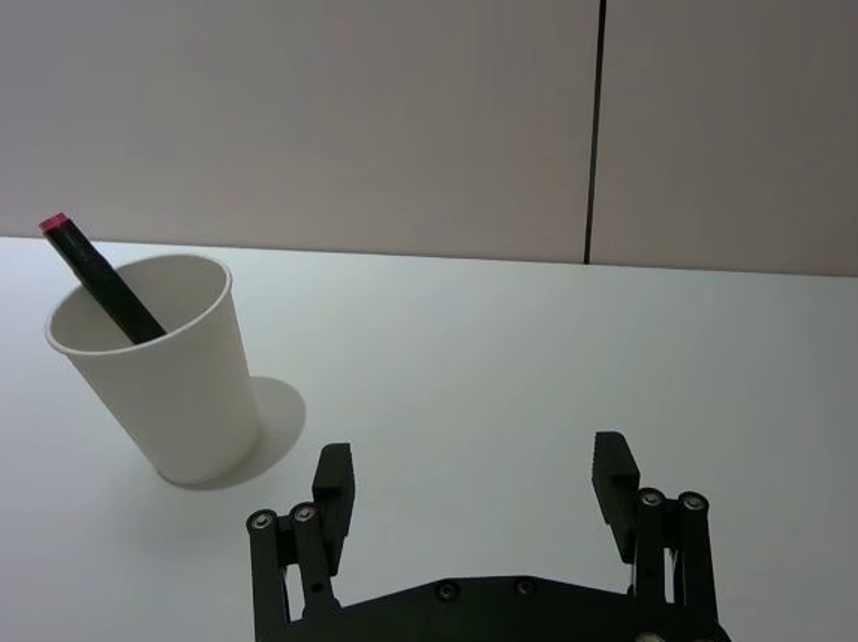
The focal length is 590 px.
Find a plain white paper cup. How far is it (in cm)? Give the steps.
Position in the image: (178, 394)
Opposite edges: (112, 413), (234, 310)
Apparent span = √((234 − 112)² + (413 − 310)²) = 160 px
Physical span ≈ 7.8 cm
Depth = focal length × physical span ÷ apparent span = 590 × 7.8 ÷ 160 = 28.8 cm
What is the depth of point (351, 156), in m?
0.482
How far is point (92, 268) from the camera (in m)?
0.303
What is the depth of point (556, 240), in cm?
49.6
